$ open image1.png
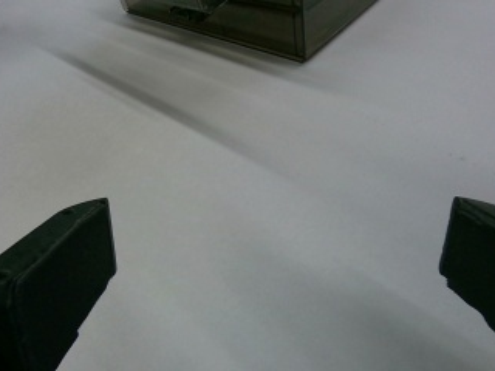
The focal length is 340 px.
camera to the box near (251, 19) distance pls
The camera is separated from the box near (251, 19) by 0.241 meters.
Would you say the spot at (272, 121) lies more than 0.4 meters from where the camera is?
No
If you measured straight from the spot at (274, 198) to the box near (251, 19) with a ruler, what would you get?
The box near (251, 19) lies at a distance from the spot at (274, 198) of about 0.147 meters.
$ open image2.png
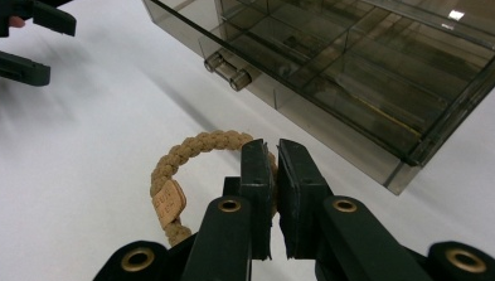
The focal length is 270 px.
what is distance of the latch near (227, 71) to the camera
The camera is separated from the latch near (227, 71) by 0.166 meters.
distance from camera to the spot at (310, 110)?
Judging by eye, the spot at (310, 110) is 0.134 meters from the camera.
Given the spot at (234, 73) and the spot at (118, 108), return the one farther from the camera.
For the spot at (234, 73) versus the spot at (118, 108), the deeper object is the spot at (118, 108).
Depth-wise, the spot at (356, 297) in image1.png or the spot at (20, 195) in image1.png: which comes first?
Between the spot at (356, 297) in image1.png and the spot at (20, 195) in image1.png, the one more in the foreground is the spot at (356, 297) in image1.png.
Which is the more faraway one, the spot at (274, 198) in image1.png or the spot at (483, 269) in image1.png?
For the spot at (274, 198) in image1.png versus the spot at (483, 269) in image1.png, the deeper object is the spot at (274, 198) in image1.png.
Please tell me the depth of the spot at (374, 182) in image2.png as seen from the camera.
In camera coordinates, the spot at (374, 182) in image2.png has a depth of 0.204 meters.
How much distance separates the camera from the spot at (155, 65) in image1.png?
The camera's distance to the spot at (155, 65) in image1.png comes out to 0.273 meters.
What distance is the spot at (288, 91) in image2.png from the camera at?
The camera sees the spot at (288, 91) in image2.png at a depth of 0.137 meters.
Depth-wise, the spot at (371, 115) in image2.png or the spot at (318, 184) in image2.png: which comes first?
For the spot at (371, 115) in image2.png versus the spot at (318, 184) in image2.png, closer to the camera is the spot at (318, 184) in image2.png.
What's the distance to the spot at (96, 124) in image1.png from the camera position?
The image puts the spot at (96, 124) in image1.png at a depth of 0.235 meters.
